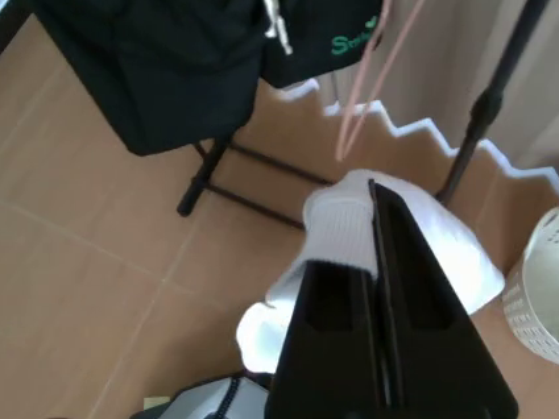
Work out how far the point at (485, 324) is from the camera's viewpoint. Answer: roughly 122.4 centimetres
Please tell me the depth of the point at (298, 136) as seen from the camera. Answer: roughly 152.8 centimetres
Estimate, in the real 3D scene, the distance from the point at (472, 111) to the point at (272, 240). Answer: roughly 96.3 centimetres
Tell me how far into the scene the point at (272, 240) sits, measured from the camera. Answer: roughly 144.4 centimetres
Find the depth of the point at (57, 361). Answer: roughly 143.8 centimetres
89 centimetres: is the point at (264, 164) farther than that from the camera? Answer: yes
